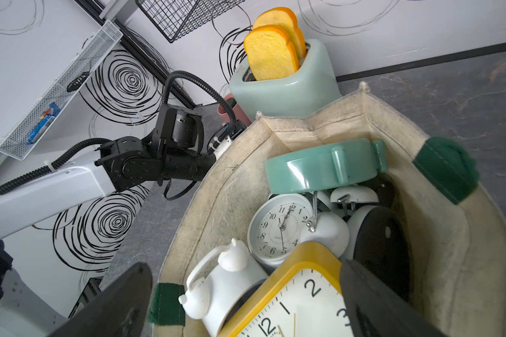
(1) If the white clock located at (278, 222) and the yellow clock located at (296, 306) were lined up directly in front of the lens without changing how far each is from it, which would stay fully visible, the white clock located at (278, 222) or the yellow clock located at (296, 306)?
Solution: the yellow clock
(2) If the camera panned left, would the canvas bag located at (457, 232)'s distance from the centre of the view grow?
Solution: yes
